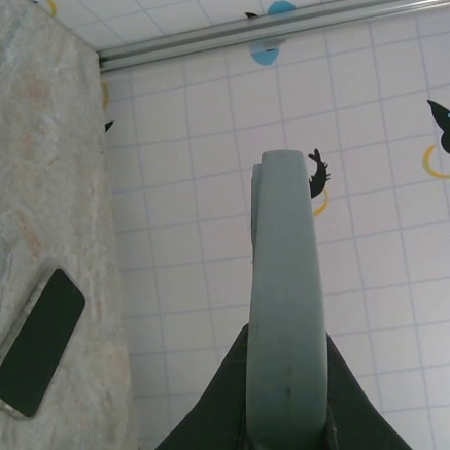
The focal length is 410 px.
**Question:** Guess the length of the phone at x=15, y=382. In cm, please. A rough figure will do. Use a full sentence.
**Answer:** Physically, the phone at x=15, y=382 is about 15 cm in length.

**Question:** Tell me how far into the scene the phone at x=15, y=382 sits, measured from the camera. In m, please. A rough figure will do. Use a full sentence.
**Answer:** The estimated depth of the phone at x=15, y=382 from the camera is 0.38 m.

